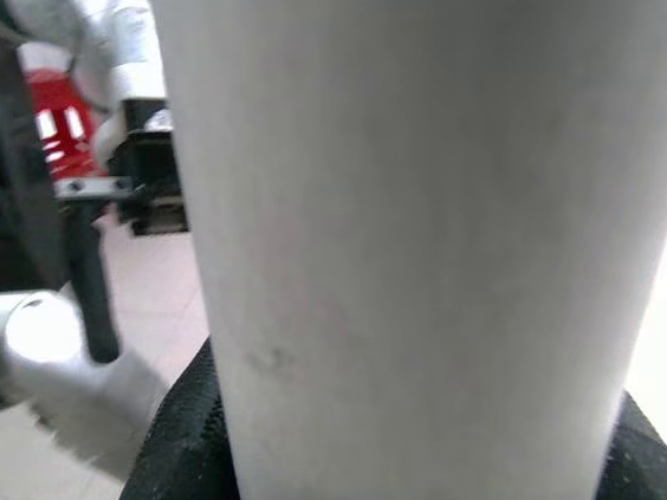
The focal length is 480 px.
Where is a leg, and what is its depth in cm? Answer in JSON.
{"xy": [428, 196], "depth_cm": 4.2}
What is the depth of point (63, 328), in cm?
31.8
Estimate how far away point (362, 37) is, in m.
0.038
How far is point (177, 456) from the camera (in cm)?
6.1
